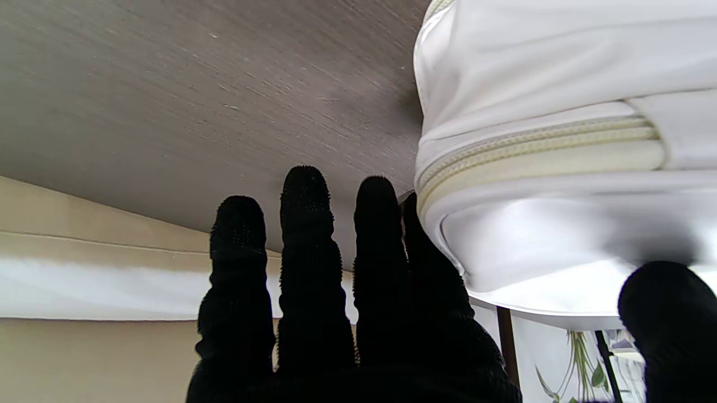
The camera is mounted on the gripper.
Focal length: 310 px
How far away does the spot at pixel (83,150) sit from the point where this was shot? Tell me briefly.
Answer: The camera sees the spot at pixel (83,150) at a depth of 22.5 cm.
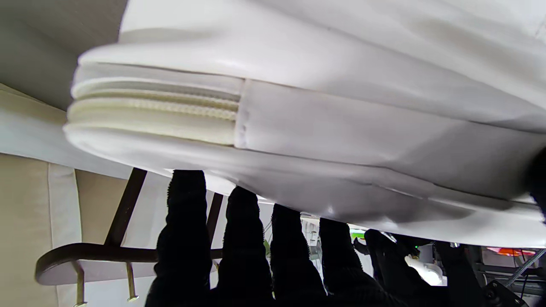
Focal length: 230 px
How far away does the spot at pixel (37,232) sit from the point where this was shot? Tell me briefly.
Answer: The camera sees the spot at pixel (37,232) at a depth of 30.4 cm.
